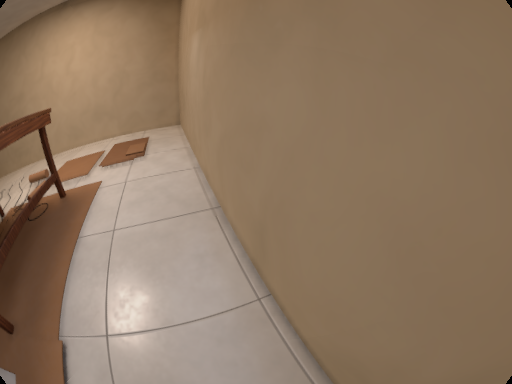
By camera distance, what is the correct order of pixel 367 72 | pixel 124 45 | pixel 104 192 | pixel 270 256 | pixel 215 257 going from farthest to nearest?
1. pixel 124 45
2. pixel 104 192
3. pixel 215 257
4. pixel 270 256
5. pixel 367 72

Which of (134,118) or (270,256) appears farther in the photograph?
(134,118)

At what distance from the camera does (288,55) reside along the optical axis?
29.9 cm

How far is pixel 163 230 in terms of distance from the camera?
88.6cm

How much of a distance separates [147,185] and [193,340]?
3.708 ft

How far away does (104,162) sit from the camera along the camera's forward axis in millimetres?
1584

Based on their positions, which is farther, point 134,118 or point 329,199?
point 134,118

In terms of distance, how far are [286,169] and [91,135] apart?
3.609 metres

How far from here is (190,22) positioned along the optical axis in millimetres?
1181

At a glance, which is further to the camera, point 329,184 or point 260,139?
point 260,139

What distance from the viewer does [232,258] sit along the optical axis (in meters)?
0.778

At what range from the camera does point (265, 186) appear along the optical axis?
0.511m

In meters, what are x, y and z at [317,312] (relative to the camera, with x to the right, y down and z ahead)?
(0.149, 0.293, 0.380)

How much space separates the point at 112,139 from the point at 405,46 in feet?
11.557

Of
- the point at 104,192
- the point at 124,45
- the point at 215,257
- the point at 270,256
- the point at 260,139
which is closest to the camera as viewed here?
the point at 260,139

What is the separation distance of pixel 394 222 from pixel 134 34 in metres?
3.703

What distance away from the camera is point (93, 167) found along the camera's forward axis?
59.90 inches

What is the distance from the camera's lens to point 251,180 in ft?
1.939

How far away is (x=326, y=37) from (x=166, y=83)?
324.7 cm

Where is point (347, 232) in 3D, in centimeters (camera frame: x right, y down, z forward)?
(14.6, 6.5, 27.4)

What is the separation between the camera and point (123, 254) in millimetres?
715

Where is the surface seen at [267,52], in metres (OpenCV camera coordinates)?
(0.027, -0.322, 0.355)

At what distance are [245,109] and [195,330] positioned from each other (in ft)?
2.377
